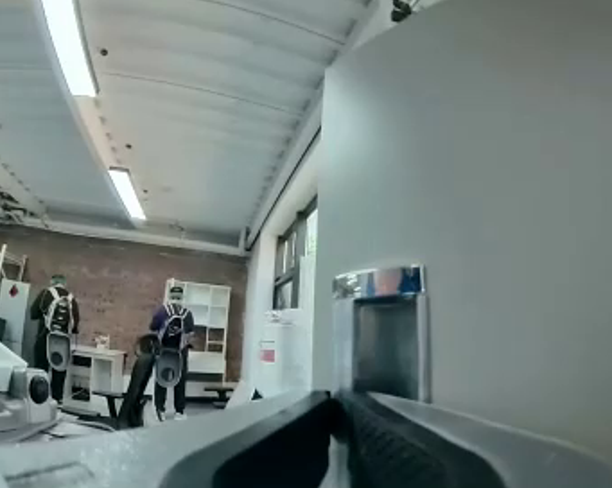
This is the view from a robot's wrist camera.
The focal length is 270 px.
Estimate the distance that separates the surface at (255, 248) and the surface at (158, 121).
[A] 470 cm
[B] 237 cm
[B]
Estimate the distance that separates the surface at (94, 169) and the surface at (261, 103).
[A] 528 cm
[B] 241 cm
[B]
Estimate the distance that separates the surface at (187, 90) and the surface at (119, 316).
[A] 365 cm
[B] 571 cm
[A]
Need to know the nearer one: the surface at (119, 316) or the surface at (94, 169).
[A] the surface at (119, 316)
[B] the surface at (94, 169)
[B]
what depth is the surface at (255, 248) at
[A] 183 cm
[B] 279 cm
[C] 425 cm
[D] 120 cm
[C]
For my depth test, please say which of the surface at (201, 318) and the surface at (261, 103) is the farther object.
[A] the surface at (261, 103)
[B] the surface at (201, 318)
[B]
